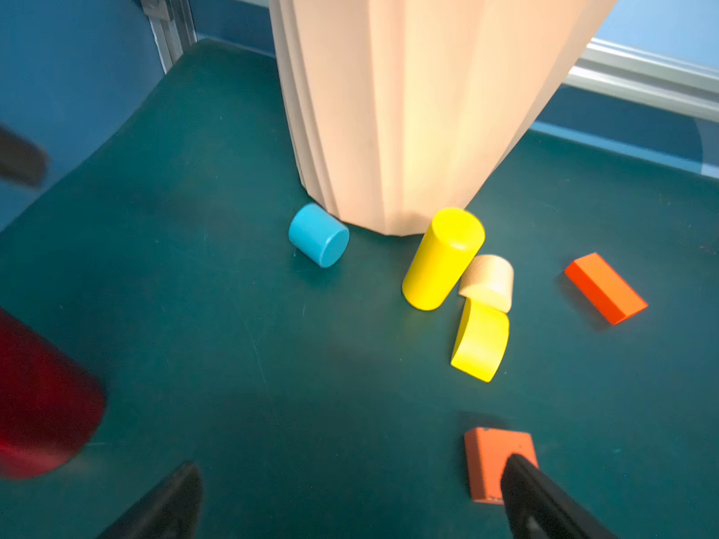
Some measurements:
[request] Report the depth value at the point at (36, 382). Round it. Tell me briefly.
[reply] That's 0.10 m.
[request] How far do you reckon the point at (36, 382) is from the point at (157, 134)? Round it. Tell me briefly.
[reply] Around 0.21 m, point to point.
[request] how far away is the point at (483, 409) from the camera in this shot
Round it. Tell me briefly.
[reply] I'd estimate 0.17 m.
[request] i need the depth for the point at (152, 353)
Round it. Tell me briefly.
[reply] That's 0.15 m.
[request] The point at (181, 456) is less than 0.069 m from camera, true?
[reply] no
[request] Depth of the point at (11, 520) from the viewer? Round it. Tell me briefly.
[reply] It's about 0.11 m away.
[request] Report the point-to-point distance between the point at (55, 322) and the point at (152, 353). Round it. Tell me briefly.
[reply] Just about 0.05 m.
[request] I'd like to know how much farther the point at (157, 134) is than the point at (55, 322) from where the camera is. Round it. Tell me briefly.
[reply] by 0.10 m
